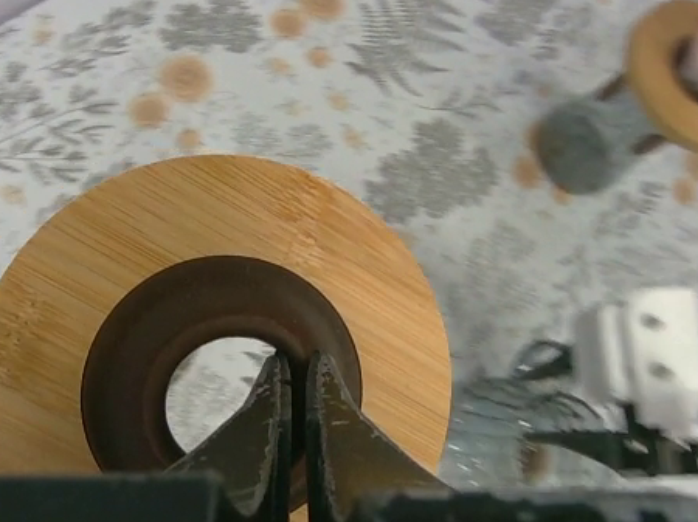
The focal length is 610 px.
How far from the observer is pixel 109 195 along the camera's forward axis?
14.5 cm

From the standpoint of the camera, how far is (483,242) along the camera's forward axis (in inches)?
21.00

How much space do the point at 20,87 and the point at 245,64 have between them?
0.17 metres

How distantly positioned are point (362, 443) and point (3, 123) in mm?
444

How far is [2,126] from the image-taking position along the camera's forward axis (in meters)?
0.43

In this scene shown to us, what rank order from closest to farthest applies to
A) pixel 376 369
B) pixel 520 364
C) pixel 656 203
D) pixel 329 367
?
pixel 329 367 → pixel 376 369 → pixel 520 364 → pixel 656 203

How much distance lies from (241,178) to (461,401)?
38.0cm

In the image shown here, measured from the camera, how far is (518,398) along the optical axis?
48.3 centimetres

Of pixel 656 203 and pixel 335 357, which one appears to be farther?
pixel 656 203

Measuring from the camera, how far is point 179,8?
1.639 feet

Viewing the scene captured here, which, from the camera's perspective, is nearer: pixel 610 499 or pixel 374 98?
pixel 610 499

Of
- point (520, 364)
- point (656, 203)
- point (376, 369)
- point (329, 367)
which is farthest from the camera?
point (656, 203)

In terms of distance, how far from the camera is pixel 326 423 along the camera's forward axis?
0.322ft

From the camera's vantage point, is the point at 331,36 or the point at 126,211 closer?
the point at 126,211

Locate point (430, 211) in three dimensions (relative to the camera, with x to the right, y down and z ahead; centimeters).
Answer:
(6.8, -4.2, 52.5)

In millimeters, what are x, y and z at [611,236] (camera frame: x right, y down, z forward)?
(243, -22, 579)

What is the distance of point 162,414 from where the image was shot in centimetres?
14.0

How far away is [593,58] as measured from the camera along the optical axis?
0.63 metres

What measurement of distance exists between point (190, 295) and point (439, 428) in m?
0.07

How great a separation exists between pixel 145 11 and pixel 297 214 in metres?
0.41

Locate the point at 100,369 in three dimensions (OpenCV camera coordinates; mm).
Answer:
(-58, 25, 138)

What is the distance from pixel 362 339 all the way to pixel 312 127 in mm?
377

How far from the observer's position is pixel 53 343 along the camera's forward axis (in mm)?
139
